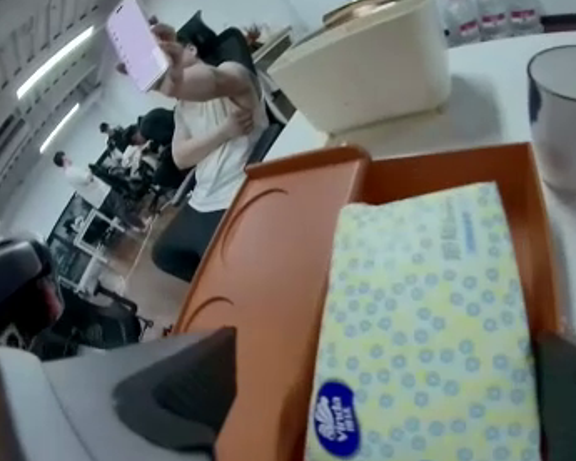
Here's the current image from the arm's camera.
I'd like the distance from the camera to the pale yellow tissue pack at pixel (x=429, y=331). Use meters. No need to be exact. Reply in plain English. -> Looks like 0.08 meters.
Report the point-to-point distance between the pale yellow tissue pack at pixel (x=429, y=331) and the spot at pixel (x=261, y=329). Use meters. No need to be exact. Reply in plain English. -> roughly 0.11 meters
am i right that the spot at pixel (x=328, y=86) is further from camera than the spot at pixel (x=538, y=249) -> Yes.
How much deeper does the spot at pixel (x=261, y=329) sit in the image than the spot at pixel (x=409, y=249)? Use meters. No need to be exact. Reply in plain English. -> 0.06 meters more distance.
